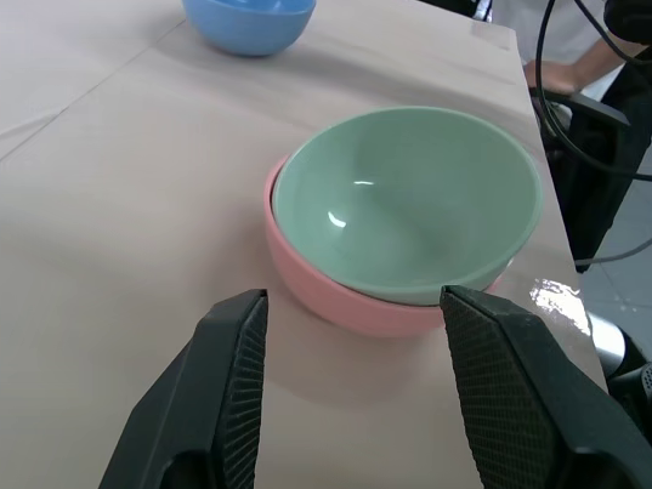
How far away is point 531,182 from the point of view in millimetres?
234

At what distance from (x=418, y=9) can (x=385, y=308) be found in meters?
0.664

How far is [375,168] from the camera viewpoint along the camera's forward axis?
29.0 cm

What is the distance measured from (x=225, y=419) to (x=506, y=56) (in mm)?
716

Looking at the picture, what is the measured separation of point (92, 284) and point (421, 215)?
0.617 feet

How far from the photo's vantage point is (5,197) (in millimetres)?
273

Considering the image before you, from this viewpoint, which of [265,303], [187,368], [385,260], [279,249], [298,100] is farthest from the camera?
[298,100]

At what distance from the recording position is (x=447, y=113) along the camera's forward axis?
265 mm

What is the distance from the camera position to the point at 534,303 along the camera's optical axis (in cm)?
31.6

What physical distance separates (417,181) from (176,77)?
243 millimetres

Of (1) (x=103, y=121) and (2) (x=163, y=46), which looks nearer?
(1) (x=103, y=121)

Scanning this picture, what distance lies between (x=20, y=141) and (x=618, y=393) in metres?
0.460

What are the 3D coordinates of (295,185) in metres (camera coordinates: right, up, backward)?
(-0.016, 0.031, -0.253)

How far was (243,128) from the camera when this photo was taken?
37.7 centimetres

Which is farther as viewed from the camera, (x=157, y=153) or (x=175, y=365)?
(x=157, y=153)

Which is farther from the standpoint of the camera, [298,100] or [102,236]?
[298,100]

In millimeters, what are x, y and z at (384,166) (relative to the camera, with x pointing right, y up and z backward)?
(35, 46, -290)

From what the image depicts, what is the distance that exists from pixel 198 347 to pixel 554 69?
1054mm

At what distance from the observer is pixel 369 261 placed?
0.281 m

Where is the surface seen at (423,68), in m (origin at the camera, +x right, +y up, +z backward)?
(0.110, 0.200, -0.554)

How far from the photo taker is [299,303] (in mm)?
262

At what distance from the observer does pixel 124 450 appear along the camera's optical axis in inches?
2.32

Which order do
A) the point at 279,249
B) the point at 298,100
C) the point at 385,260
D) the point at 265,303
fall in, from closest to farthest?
the point at 265,303 → the point at 279,249 → the point at 385,260 → the point at 298,100
